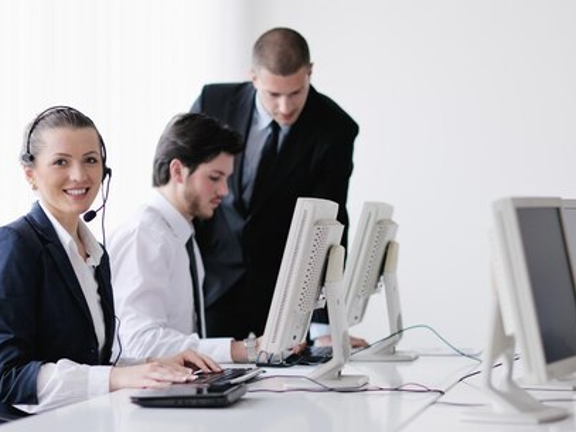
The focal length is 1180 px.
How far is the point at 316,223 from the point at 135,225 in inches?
30.7

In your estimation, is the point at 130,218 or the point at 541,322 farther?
the point at 130,218

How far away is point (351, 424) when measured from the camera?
6.68 ft

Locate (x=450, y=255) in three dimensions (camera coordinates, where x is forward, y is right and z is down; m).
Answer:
(5.69, 0.78, 0.19)

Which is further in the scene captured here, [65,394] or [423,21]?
[423,21]

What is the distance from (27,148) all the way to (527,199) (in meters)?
1.18

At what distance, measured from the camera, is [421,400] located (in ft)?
7.88

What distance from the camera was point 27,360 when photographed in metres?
2.41

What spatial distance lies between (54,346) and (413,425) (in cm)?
86

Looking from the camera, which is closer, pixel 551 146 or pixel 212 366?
pixel 212 366

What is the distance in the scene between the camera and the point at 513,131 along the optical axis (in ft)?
18.3

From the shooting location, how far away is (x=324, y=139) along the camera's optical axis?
13.6 ft

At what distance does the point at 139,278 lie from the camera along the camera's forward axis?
10.3 ft

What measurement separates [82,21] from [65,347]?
105 inches

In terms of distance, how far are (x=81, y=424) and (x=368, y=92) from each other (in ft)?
13.2

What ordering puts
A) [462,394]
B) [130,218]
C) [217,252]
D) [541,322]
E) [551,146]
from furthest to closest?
[551,146]
[217,252]
[130,218]
[462,394]
[541,322]

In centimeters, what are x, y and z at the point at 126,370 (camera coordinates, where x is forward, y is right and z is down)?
(246, -34, 32)

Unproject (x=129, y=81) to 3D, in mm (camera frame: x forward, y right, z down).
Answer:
(5233, -701, -595)

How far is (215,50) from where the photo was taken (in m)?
5.83

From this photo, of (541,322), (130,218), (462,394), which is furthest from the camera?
(130,218)

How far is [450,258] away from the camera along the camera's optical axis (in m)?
5.69

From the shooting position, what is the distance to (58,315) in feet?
8.23

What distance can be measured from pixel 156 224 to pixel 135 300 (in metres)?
0.25
